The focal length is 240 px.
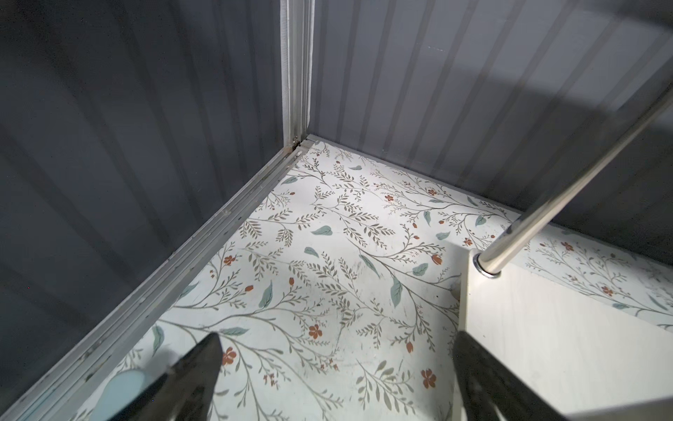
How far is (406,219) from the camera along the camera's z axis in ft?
1.300

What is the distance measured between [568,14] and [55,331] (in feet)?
2.243

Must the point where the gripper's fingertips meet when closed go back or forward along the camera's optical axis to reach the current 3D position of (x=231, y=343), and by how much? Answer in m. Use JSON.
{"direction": "forward", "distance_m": 0.150}

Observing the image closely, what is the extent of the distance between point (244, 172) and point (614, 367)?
0.531 m

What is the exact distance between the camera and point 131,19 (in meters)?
0.211

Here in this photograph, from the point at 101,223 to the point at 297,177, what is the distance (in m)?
0.260

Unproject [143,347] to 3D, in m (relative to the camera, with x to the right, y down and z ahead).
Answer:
(-0.190, 0.125, 0.232)

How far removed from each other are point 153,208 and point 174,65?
16.0cm

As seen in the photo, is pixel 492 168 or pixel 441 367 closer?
pixel 441 367

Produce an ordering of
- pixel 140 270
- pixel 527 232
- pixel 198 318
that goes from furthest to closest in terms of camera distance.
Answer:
pixel 140 270 > pixel 198 318 > pixel 527 232

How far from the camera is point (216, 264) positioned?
298 mm

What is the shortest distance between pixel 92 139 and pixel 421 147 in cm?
48.4

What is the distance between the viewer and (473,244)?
0.381 metres

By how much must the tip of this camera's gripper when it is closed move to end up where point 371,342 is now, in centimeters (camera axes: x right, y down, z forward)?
(3.9, 8.7, 17.0)

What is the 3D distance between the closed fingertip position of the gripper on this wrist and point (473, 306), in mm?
203

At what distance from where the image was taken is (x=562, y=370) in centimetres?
20.9

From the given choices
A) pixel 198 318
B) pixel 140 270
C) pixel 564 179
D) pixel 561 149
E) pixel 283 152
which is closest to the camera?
pixel 564 179

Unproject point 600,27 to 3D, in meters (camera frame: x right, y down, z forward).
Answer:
(0.337, -0.219, 0.302)

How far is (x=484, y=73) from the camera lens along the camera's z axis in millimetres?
375

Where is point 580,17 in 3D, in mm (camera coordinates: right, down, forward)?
(313, -232, 303)

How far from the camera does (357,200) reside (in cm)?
41.0

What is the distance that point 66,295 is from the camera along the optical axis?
23.6 centimetres

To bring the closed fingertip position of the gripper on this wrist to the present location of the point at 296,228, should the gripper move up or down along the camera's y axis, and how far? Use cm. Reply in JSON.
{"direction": "up", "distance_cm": 2.6}

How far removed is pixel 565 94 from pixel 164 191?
0.583 meters

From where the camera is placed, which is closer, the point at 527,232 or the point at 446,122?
the point at 527,232

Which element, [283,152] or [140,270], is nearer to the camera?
[140,270]

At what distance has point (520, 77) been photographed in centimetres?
36.1
